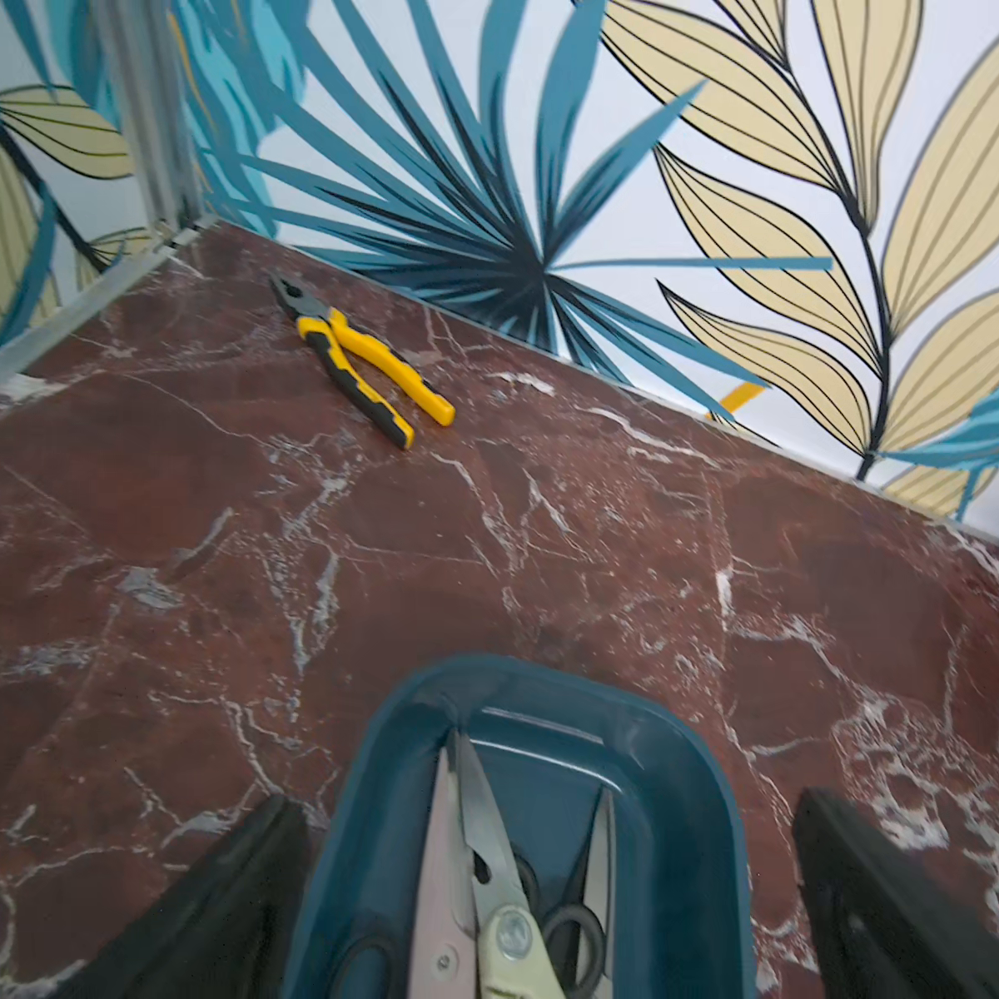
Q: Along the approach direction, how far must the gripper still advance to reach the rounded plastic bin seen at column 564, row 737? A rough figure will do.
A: 14 cm
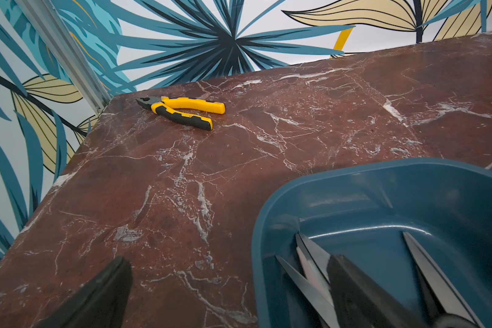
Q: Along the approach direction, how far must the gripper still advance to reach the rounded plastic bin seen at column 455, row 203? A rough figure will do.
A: 5 cm
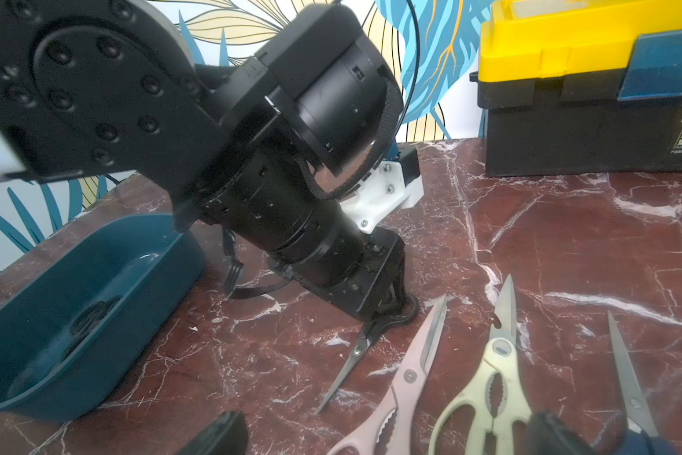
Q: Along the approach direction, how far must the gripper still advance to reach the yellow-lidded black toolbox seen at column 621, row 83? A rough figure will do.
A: 30 cm
